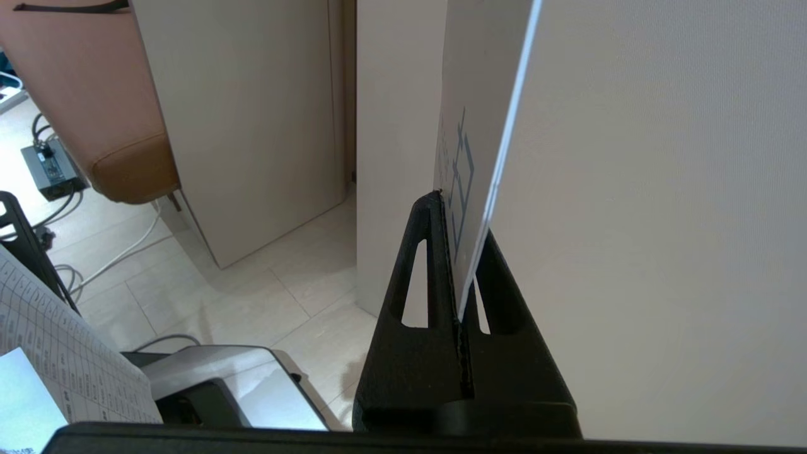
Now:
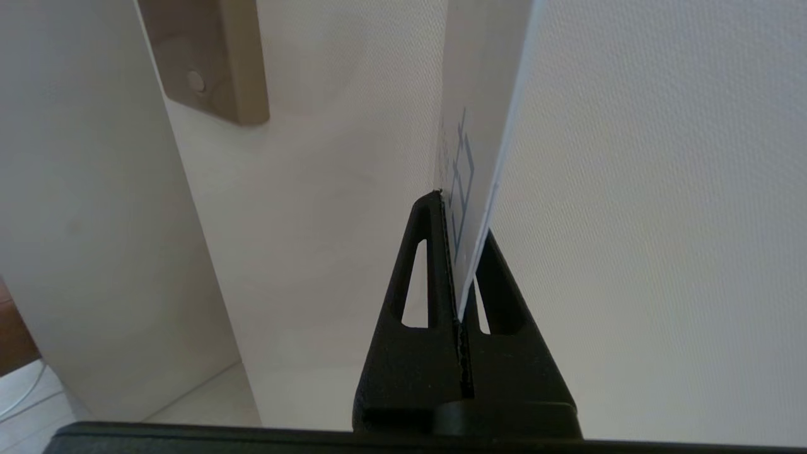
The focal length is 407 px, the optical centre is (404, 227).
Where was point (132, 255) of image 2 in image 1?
[238, 107]
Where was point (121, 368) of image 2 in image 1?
[226, 210]
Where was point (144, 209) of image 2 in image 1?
[249, 65]
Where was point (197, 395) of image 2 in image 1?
[280, 243]
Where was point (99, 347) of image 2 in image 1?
[213, 188]
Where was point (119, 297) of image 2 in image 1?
[228, 145]
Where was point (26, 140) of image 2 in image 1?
out of view
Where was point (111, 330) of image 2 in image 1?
[221, 174]
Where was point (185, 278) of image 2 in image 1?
[275, 136]
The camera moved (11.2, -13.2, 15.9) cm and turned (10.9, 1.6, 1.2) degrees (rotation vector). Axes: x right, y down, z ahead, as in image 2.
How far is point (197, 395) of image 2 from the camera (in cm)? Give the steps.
Match in image 1: (280, 243)
Lens distortion: small
Without the rotation = (280, 243) rotated by (-10.9, -1.6, -1.2) degrees = (265, 325)
Shift in y = 325 - 395 = -70 px
Pixels from centre = 325 - 227 = 98 px
Depth = (focal length × move down - pixels from centre × move ahead) / shift = (407 × (-13.2) - 98 × 15.9) / (-70) = (-5372.4 - 1558.2) / (-70) = -6930.6 / (-70) = 99.0 cm
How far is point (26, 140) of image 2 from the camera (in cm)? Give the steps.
Match in image 1: out of view, so can't triangulate
Estimated depth ≈ 55.5 cm
